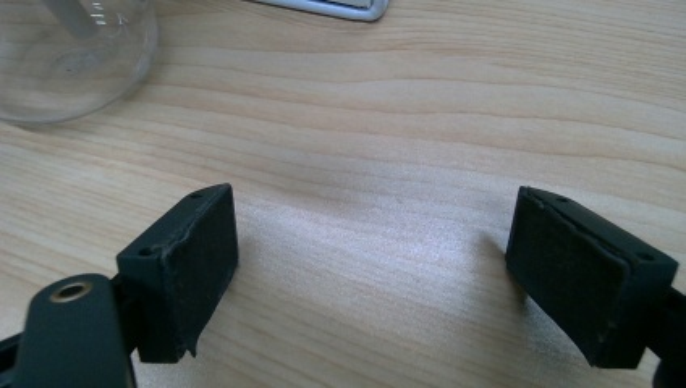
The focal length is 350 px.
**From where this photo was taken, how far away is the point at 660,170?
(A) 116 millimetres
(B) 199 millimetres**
(A) 116 millimetres

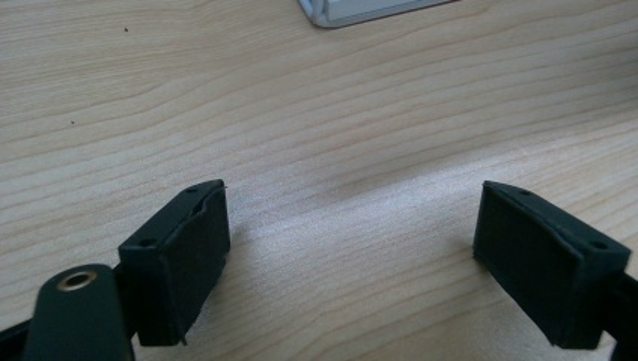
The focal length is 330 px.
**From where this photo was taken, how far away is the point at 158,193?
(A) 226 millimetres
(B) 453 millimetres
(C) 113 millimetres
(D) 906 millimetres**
(C) 113 millimetres

